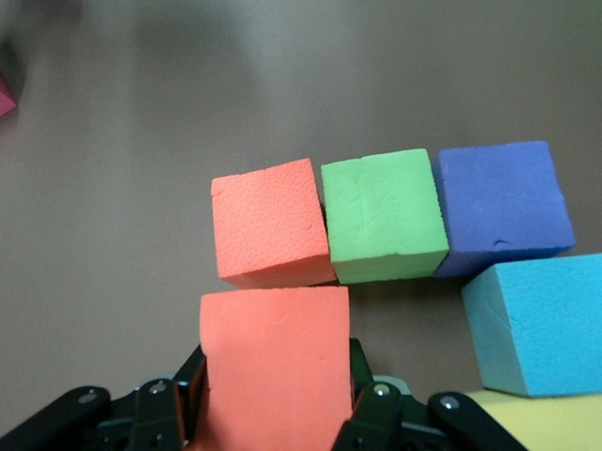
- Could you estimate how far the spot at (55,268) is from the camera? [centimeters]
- 27.4 cm
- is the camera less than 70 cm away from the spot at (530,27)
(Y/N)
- Y
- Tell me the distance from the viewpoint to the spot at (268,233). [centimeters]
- 19.5 cm
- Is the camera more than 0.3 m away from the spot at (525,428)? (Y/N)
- N
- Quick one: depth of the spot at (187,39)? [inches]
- 13.3 in
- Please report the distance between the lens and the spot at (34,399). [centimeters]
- 24.2 cm
